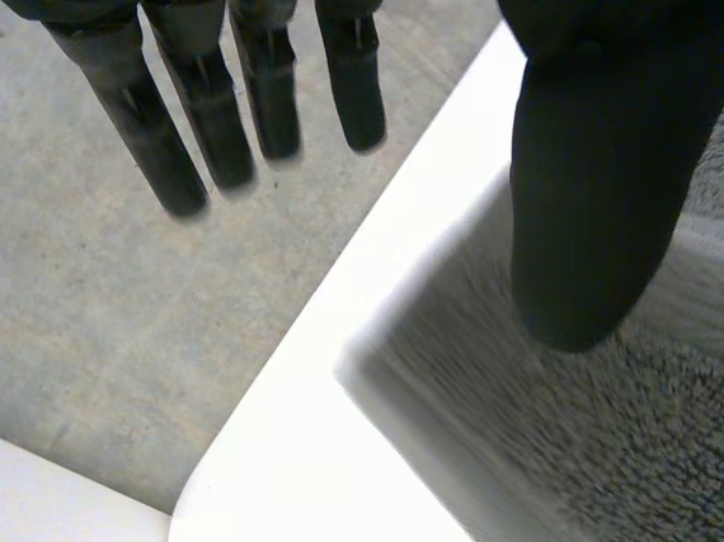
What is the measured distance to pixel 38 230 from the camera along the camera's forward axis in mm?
466

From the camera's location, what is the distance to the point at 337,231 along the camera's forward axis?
1.797 feet

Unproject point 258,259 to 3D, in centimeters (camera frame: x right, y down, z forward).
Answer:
(-11.0, -1.2, 52.8)

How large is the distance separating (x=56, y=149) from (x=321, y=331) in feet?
0.99

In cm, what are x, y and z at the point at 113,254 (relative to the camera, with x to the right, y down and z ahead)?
(-24.6, -1.6, 48.7)

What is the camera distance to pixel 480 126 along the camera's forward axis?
44.6 centimetres

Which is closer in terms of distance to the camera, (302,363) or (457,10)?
(302,363)

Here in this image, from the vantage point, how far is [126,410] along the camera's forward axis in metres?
0.51

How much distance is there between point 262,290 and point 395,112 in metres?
0.24

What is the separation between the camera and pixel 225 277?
52.1 centimetres

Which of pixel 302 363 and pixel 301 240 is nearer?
pixel 302 363

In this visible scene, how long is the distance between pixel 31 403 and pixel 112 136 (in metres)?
0.28

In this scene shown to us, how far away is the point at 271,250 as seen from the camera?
0.53m

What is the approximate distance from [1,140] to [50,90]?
0.206 feet

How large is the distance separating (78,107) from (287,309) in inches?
11.11

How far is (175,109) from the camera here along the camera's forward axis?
48.6cm

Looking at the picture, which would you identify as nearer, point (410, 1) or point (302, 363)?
point (302, 363)

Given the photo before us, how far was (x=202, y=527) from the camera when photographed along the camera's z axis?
1.362 ft

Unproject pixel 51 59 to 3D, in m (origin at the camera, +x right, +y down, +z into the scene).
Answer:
(-0.285, -0.195, 0.451)

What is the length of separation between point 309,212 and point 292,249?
4.3 centimetres

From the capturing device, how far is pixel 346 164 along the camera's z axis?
541mm
